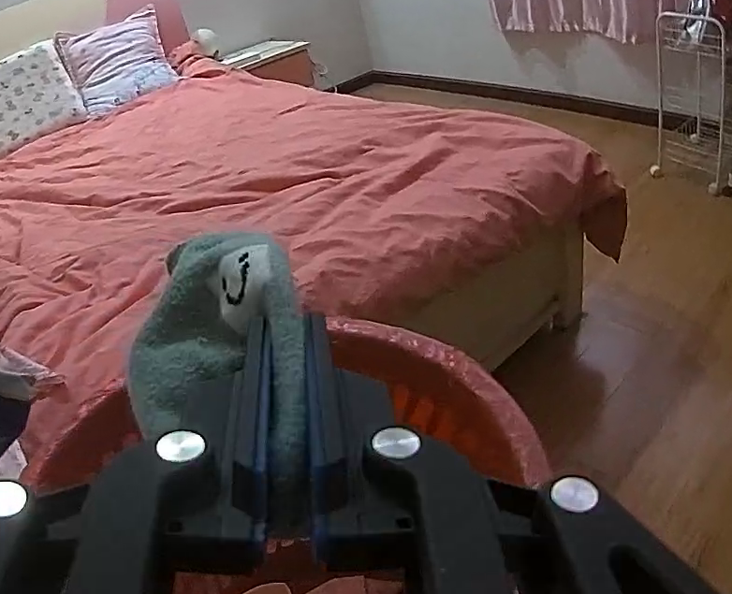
nearer to lens (the spot at pixel (18, 583) / the spot at pixel (701, 130)): The spot at pixel (18, 583).
estimated depth of the spot at pixel (530, 218): 1.00 m.
farthest of the spot at pixel (565, 244) and the spot at pixel (344, 96): The spot at pixel (344, 96).
which farther the spot at pixel (394, 449) vs the spot at pixel (519, 79): The spot at pixel (519, 79).
straight-line distance the spot at pixel (344, 96) to the spot at pixel (394, 449): 1.62 m.
